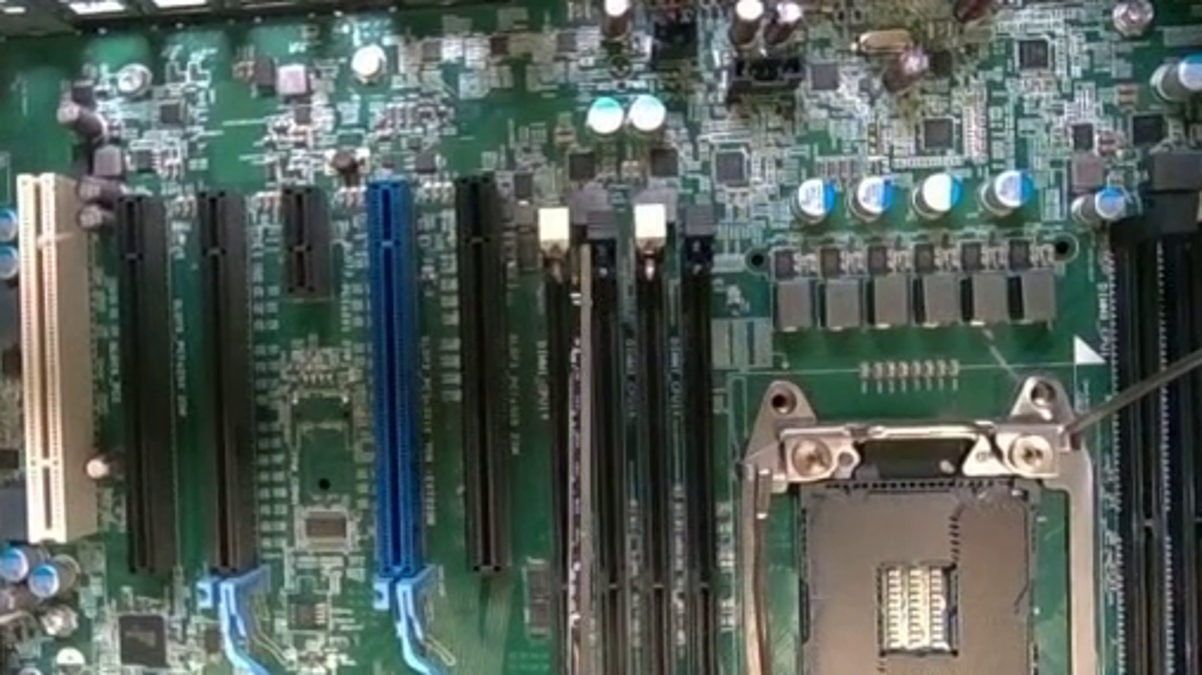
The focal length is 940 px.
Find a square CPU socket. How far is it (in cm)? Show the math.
Position in the image: (916, 567)
Edge pixels: (810, 614), (1028, 608)
Span in the image = √((1028 - 810)² + (614 - 608)²) = 218 px
Real span ≈ 4.8 cm
Depth = focal length × real span / span in the image = 940 × 4.8 / 218 = 20.7 cm
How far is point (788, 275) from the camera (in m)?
0.211
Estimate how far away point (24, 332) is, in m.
0.215
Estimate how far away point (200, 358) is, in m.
0.225
